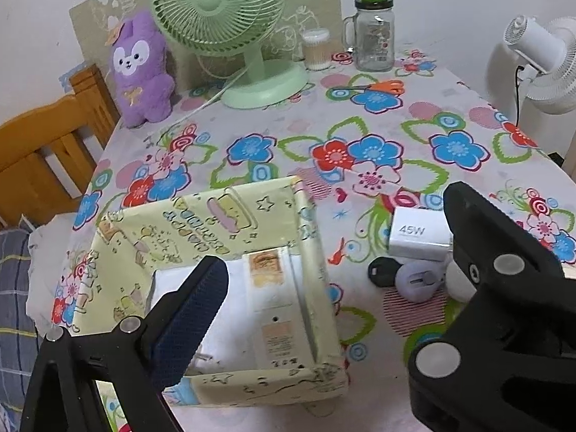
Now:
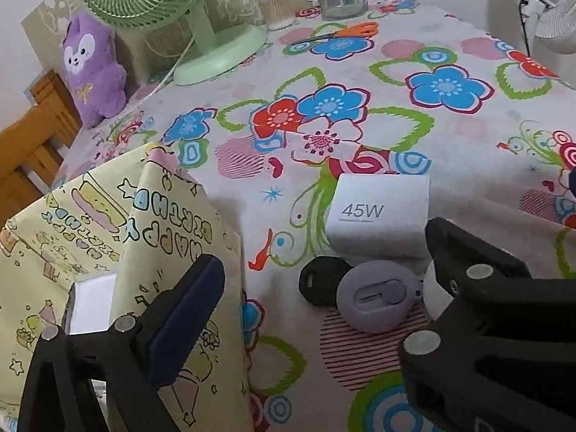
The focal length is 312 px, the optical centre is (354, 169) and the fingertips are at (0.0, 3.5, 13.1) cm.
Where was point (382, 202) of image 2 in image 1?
[423, 226]
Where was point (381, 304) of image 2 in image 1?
[422, 285]
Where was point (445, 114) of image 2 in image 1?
[456, 170]
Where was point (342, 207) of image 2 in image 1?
[399, 227]
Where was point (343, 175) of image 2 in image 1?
[397, 207]
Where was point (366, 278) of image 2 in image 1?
[413, 270]
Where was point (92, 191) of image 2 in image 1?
[230, 202]
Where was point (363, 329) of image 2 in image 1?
[412, 300]
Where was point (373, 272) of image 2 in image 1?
[417, 266]
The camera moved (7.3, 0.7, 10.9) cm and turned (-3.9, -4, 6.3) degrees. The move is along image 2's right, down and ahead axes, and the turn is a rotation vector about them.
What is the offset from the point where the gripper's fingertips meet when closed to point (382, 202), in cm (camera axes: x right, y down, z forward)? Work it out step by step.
Same point in image 1: (423, 226)
Lens distortion: small
Corrected for the turn = (423, 226) rotated by (3.9, 4, -6.3) degrees = (450, 196)
Parallax in x = 450 - 382 = 68 px
Pixels from centre = 450 - 354 = 96 px
Depth = (focal length * move right - pixels from centre * move ahead) / parallax = (312 * 7.3 - 96 * 10.9) / 68 = (2277.6 - 1046.4) / 68 = 1231.2 / 68 = 18.1 cm
Right of the camera = (x - centre x) * depth / focal length = (382 - 354) * 18.1 / 312 = 1.6 cm
Down from the camera = (y - centre y) * depth / focal length = (202 - 169) * 18.1 / 312 = 1.9 cm
Offset = (right, down, depth) - fingertips = (1.6, 1.9, 18.1) - (0.0, 3.5, 13.1) = (1.6, -1.6, 5.0) cm
Between the fingers? no
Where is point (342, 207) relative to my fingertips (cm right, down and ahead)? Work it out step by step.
Same point in image 1: (399, 227)
Lens distortion: small
Corrected for the turn = (399, 227) rotated by (3.9, 4, -6.3) degrees = (426, 199)
Parallax in x = 426 - 342 = 84 px
Pixels from centre = 426 - 354 = 72 px
Depth = (focal length * move right - pixels from centre * move ahead) / parallax = (312 * 7.3 - 72 * 10.9) / 84 = (2277.6 - 784.8) / 84 = 1492.8 / 84 = 17.8 cm
Right of the camera = (x - centre x) * depth / focal length = (342 - 354) * 17.8 / 312 = -0.7 cm
Down from the camera = (y - centre y) * depth / focal length = (207 - 169) * 17.8 / 312 = 2.2 cm
Offset = (right, down, depth) - fingertips = (-0.7, 2.2, 17.8) - (0.0, 3.5, 13.1) = (-0.7, -1.3, 4.7) cm
Between the fingers? no
